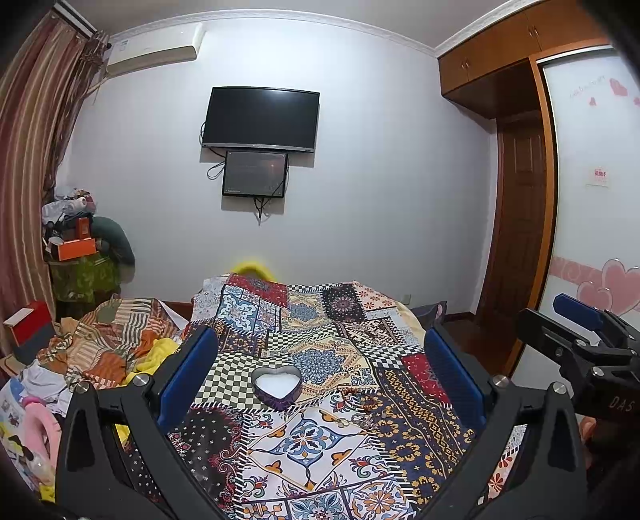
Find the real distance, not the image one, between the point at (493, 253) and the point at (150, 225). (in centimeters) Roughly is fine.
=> Looks like 283 centimeters.
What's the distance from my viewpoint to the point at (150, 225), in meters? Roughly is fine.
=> I'd estimate 1.40 meters.
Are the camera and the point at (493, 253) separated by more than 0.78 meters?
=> Yes.
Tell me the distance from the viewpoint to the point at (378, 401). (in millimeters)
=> Estimated at 378 millimeters.
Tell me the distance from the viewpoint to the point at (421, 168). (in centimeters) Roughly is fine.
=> 171 centimeters from the camera.
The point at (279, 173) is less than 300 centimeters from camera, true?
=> Yes.
